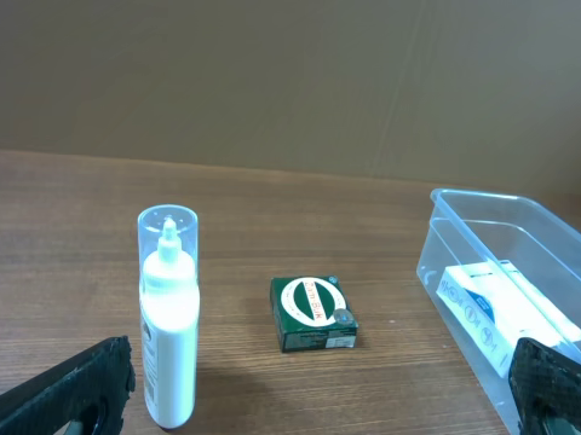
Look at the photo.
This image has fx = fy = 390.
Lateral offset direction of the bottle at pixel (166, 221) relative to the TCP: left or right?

left

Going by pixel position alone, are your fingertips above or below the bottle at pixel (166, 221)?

below

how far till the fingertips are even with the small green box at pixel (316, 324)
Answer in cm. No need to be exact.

around 17 centimeters

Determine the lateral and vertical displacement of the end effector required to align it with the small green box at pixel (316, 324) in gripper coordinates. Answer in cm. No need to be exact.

1 centimeter to the left, 14 centimeters down

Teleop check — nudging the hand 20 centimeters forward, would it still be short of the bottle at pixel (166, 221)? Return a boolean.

false

